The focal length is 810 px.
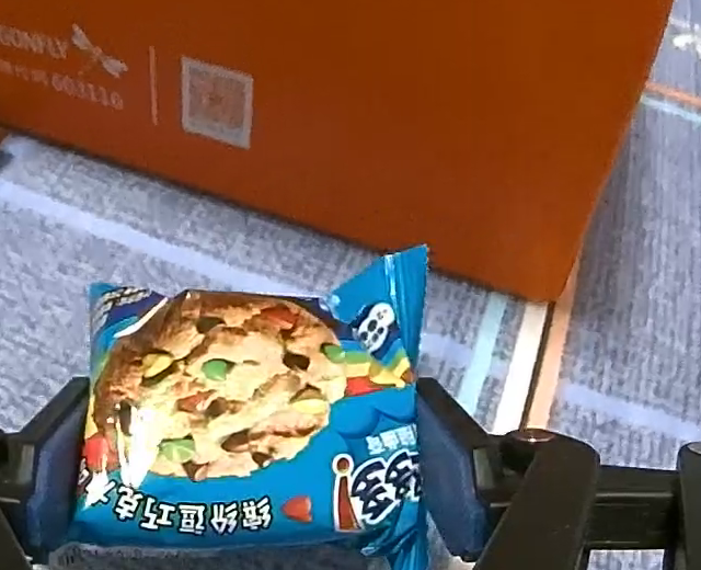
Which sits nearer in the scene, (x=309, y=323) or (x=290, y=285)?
(x=309, y=323)

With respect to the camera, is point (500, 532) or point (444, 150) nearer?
point (500, 532)

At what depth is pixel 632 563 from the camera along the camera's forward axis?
166mm

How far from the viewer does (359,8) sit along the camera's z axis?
174 millimetres

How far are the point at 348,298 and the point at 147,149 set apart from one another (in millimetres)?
106

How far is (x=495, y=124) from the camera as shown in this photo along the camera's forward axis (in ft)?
0.61

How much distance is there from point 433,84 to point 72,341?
10.6 centimetres

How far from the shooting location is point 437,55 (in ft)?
0.58

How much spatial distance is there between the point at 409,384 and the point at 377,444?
0.01 metres

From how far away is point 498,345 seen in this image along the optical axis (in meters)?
0.21

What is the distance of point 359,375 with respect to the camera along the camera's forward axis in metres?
0.14

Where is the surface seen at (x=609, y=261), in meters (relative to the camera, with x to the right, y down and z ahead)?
(0.078, -0.006, 0.239)

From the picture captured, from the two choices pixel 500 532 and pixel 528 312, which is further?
pixel 528 312

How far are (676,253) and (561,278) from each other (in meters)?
0.06

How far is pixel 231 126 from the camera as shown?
21.1 centimetres

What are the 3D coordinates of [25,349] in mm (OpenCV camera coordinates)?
(-79, 17, 190)

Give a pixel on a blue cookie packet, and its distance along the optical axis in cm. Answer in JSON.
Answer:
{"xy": [255, 420], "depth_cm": 12.6}

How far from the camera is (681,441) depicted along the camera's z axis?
197 millimetres
